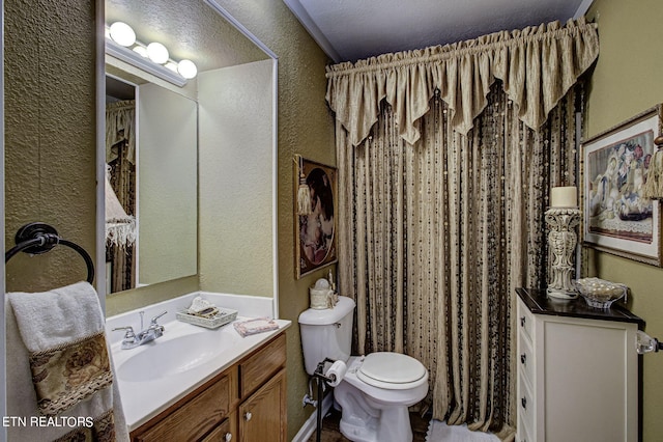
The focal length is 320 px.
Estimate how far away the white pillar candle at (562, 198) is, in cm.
179.2
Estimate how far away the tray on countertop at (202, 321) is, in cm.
161.5
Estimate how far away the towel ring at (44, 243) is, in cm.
72.3
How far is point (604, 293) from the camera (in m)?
1.519
